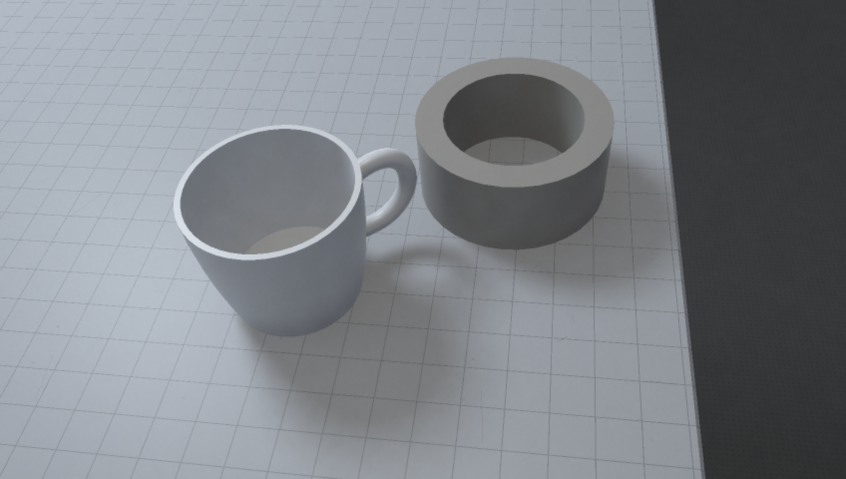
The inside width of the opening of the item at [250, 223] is 8.2 cm.
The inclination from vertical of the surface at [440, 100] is 90°.
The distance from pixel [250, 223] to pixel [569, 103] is 18.8 cm.
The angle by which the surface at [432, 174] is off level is 90°.
